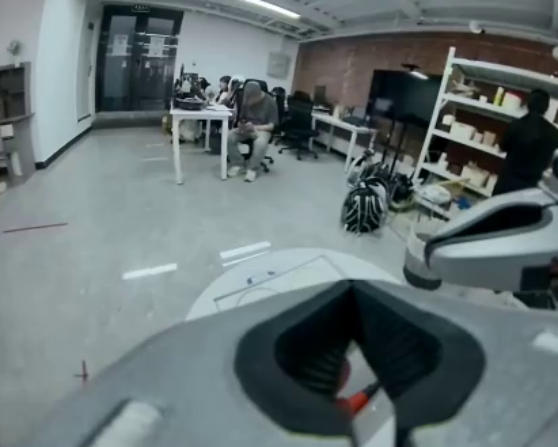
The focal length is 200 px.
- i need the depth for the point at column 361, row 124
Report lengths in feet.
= 9.3
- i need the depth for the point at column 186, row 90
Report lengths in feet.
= 7.7
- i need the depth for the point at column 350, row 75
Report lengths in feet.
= 9.8
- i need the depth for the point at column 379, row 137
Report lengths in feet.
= 9.1
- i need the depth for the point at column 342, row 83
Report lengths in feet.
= 10.6
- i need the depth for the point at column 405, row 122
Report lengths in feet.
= 6.9
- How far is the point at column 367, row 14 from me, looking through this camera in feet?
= 7.1
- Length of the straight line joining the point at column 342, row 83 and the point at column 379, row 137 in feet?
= 4.9
